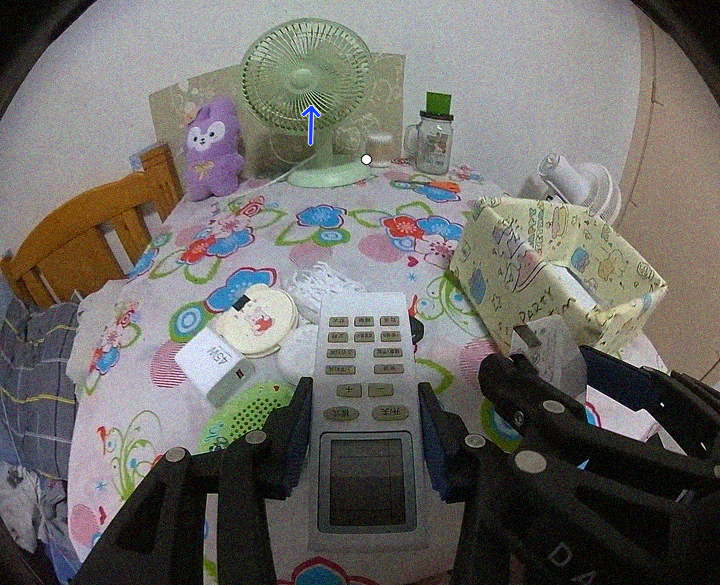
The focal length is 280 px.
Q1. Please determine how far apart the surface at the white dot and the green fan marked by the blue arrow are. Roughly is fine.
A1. approx 25cm

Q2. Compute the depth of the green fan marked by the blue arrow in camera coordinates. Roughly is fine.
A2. I'd say 34cm.

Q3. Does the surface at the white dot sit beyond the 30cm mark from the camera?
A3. Yep

